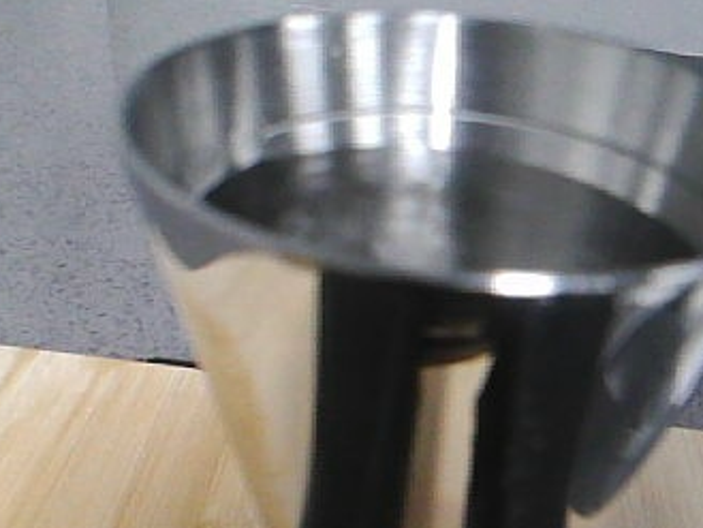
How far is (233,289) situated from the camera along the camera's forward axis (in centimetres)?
7.3

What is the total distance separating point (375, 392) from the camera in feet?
0.23

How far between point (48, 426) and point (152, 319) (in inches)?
3.56

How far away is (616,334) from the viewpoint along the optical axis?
0.07m

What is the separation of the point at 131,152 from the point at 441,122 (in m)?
0.05

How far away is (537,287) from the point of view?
0.214 feet

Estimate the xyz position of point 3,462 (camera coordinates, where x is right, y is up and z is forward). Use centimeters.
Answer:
(-9.3, -5.4, 28.9)

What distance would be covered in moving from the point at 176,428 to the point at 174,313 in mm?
92

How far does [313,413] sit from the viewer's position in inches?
2.88

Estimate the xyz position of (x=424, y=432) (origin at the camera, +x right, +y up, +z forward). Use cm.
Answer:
(0.5, -1.1, 7.0)

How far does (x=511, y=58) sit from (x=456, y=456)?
6.4cm

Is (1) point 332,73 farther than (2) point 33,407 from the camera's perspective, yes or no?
No

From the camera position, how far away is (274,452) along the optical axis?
0.259 ft

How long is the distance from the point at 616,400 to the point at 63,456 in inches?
9.65

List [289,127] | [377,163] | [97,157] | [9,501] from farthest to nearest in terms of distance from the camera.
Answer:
1. [97,157]
2. [9,501]
3. [377,163]
4. [289,127]

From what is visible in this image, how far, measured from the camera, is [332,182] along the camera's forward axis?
0.321ft

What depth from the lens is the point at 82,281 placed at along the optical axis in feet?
1.34

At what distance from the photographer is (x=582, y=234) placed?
0.391 ft

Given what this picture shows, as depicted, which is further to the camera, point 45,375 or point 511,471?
point 45,375

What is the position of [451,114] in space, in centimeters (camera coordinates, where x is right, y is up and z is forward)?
(1.2, 1.8, 12.3)

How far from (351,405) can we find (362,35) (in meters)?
0.06

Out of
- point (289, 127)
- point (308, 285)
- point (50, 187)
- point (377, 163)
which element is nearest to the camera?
point (308, 285)

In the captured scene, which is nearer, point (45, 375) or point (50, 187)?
point (45, 375)
